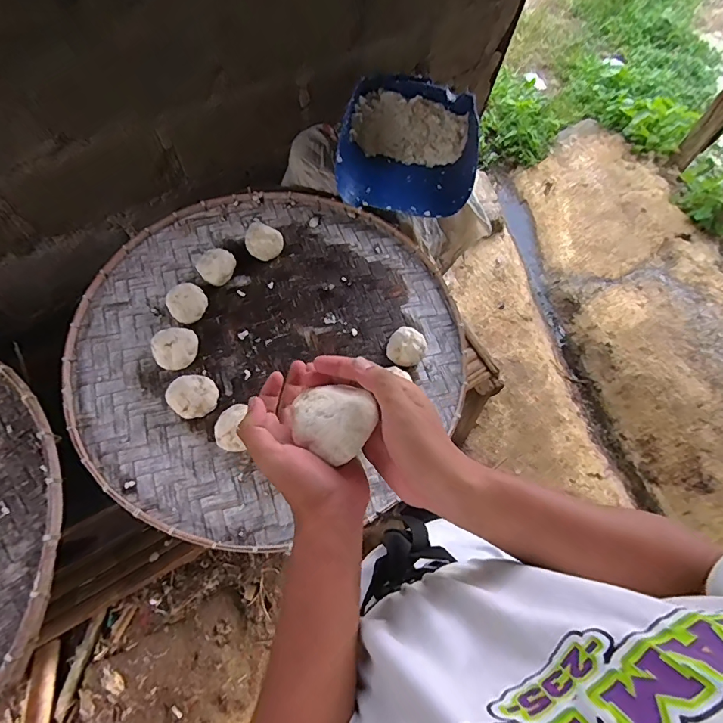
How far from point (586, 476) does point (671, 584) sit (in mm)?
1194

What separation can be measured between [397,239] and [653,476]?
1214mm

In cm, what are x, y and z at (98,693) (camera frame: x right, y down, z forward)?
(-65.8, 83.2, 108.1)

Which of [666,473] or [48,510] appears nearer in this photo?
[48,510]

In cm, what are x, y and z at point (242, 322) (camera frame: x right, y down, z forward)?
(-22.6, -7.4, 81.9)

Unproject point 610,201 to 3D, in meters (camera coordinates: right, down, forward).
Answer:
(1.011, -0.649, 1.754)

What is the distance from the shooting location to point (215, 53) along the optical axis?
774mm

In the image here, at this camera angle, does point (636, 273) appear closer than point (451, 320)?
No

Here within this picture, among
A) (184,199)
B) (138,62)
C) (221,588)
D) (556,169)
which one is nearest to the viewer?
(138,62)

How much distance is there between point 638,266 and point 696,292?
0.223 m

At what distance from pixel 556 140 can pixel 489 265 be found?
27.83 inches

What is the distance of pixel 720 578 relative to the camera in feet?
0.935

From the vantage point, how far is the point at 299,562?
1.070 ft

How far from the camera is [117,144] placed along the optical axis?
0.817m

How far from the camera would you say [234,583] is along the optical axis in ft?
4.000

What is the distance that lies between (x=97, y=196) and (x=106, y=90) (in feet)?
0.715

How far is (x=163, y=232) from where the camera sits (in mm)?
886

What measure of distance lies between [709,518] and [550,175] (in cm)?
138.0

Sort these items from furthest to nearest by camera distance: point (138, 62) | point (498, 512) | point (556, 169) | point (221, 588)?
point (556, 169)
point (221, 588)
point (138, 62)
point (498, 512)

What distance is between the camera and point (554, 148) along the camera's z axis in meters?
1.841

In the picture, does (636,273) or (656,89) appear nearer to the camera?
(636,273)

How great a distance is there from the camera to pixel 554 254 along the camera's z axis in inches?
68.30

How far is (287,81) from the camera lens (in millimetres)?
879
